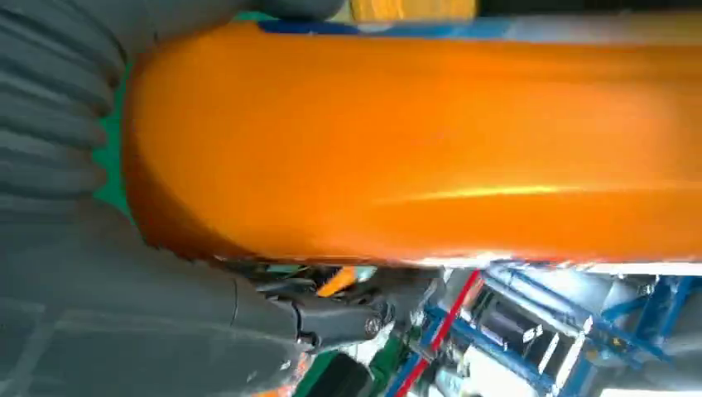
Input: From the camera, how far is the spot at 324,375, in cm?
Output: The depth is 82.9 centimeters.
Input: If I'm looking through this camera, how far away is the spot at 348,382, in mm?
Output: 821 millimeters from the camera.
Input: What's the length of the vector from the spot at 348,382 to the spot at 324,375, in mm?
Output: I get 60 millimeters.
